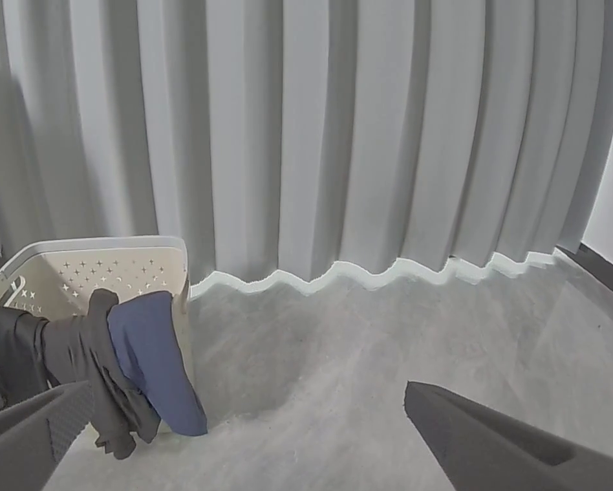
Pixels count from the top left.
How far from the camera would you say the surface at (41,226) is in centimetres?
About 91.6 cm
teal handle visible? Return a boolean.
False
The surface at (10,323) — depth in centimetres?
About 39.0 cm
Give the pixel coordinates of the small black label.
No small black label visible
